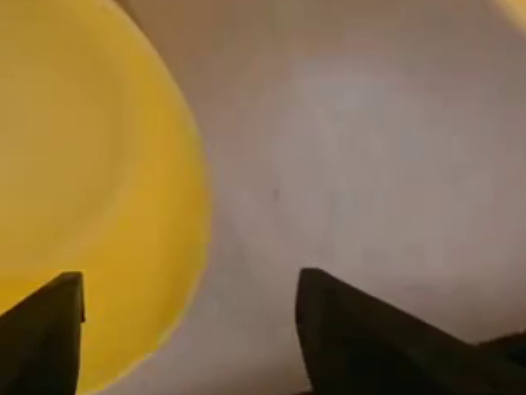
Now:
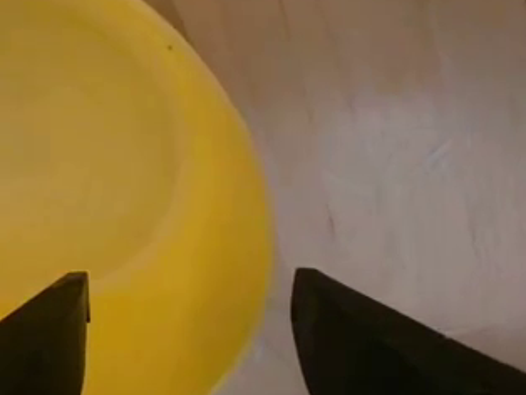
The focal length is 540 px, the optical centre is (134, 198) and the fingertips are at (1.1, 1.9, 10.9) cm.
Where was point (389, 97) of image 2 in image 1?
[314, 67]
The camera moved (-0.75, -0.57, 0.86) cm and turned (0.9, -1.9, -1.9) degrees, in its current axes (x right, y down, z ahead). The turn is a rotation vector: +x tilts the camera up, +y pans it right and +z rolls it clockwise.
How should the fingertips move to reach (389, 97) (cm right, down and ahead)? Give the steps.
Same point in image 1: (314, 67)
Lens distortion: small
Without the rotation = (314, 67) rotated by (-0.9, 1.9, 1.9) degrees = (338, 81)
Parallax in x = 338 - 389 = -51 px
Pixels from centre = 338 - 134 = 204 px
Depth = (focal length × move right - pixels from centre × move ahead) / parallax = (540 × (-0.75) - 204 × 0.86) / (-51) = (-405 - 175.44) / (-51) = -580.44 / (-51) = 11.4 cm
Right of the camera = (x - centre x) × depth / focal length = (389 - 134) × 11.4 / 540 = 5.4 cm
Down from the camera = (y - centre y) × depth / focal length = (97 - 198) × 11.4 / 540 = -2.1 cm
From the fingertips = (right, down, depth) - fingertips = (5.4, -2.1, 11.4) - (1.1, 1.9, 10.9) = (4.3, -4.0, 0.5) cm
Between the fingers? no
